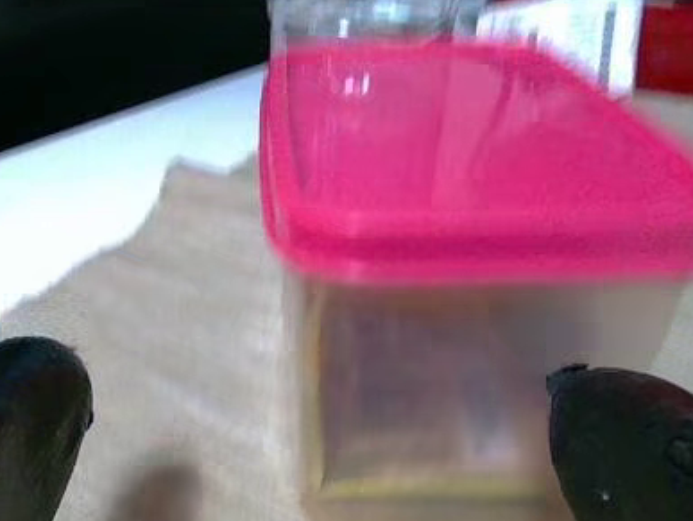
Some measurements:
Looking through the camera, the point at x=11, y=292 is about 0.19 metres away.
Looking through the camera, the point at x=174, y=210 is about 0.24 metres away.
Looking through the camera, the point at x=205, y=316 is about 0.18 metres away.
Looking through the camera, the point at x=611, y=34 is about 0.32 metres away.
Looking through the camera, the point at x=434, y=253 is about 0.09 metres away.
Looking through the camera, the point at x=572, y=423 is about 0.10 metres away.
